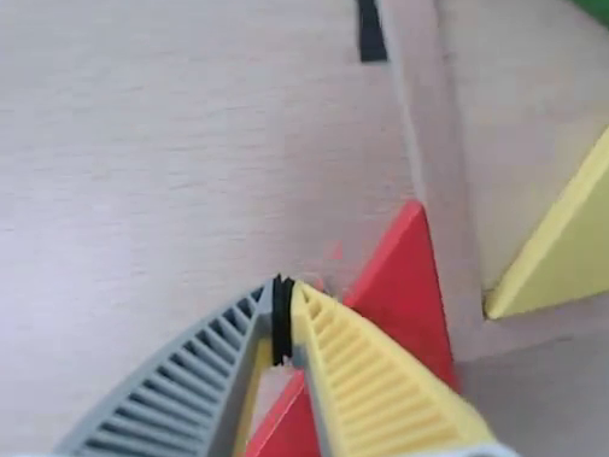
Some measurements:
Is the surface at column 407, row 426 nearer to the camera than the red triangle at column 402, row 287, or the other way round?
the surface at column 407, row 426
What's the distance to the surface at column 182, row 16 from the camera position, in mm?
Its depth is about 123 millimetres.
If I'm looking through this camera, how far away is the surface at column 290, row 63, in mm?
Roughly 128 millimetres.
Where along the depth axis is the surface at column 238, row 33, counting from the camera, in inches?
It's roughly 4.9 inches from the lens.
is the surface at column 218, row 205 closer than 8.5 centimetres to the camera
No.
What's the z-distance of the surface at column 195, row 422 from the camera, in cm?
Estimated at 8.4 centimetres.
